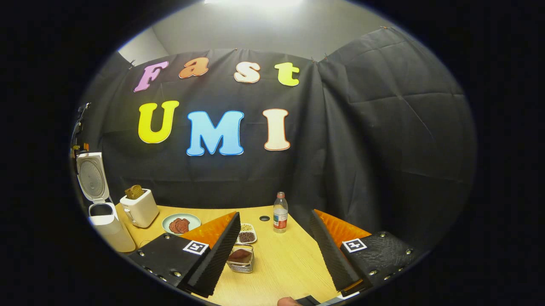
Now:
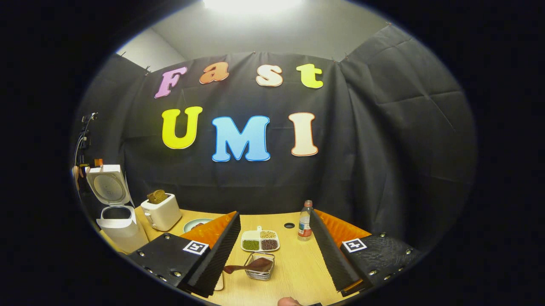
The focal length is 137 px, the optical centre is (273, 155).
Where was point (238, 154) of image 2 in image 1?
[212, 149]
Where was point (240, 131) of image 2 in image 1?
[214, 126]
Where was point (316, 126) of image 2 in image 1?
[289, 122]
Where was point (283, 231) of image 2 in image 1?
[259, 224]
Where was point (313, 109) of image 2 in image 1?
[287, 105]
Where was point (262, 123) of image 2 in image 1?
[237, 118]
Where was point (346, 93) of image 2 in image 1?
[320, 92]
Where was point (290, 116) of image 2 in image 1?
[264, 112]
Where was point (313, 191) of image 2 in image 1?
[285, 184]
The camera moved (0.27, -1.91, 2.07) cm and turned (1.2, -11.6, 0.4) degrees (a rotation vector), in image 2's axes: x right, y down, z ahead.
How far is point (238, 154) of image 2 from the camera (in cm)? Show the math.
In image 1: (212, 149)
Lens distortion: small
Without the rotation = (212, 149) rotated by (-1.2, 11.6, -0.4) degrees = (243, 152)
Disparity in x = 243 - 238 = 5 px, too small to triangulate
Estimated depth ≈ 77.0 cm
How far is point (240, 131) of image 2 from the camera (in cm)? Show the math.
In image 1: (214, 126)
Lens distortion: too large to triangulate
Estimated depth ≈ 78.1 cm
